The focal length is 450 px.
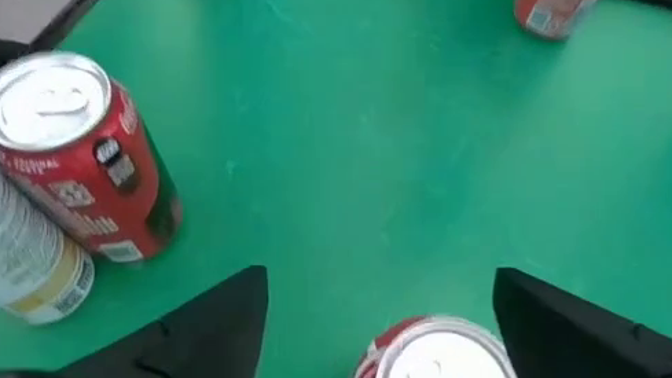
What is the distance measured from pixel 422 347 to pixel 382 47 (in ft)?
1.039

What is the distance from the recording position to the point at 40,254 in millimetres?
224

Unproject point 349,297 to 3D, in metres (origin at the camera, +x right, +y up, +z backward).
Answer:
(0.009, -0.072, -0.291)

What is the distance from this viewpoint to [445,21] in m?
0.436

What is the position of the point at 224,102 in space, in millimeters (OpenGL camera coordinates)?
(-91, 70, -367)

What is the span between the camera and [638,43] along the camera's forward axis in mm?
437

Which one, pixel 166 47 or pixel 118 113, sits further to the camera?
pixel 166 47

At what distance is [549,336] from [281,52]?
0.362 m

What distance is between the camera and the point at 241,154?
0.342 metres

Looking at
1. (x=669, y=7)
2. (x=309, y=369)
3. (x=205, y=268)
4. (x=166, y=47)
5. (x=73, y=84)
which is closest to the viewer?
(x=73, y=84)

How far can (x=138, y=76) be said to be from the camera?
37.6cm

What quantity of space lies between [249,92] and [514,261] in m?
0.246

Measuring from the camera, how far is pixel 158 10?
41.8 centimetres

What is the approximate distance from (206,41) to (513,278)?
37.3 centimetres

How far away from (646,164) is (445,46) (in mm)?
199

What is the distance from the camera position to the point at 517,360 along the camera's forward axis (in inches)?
3.62

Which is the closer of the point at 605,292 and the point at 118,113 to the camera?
the point at 118,113

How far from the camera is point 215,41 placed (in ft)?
1.319

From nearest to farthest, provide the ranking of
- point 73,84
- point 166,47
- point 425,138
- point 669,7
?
point 73,84, point 425,138, point 166,47, point 669,7

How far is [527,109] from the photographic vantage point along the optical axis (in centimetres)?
38.5

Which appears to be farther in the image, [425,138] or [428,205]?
[425,138]

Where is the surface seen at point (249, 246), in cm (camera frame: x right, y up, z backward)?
(-5.9, -4.0, -30.4)

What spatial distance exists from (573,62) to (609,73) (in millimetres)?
34
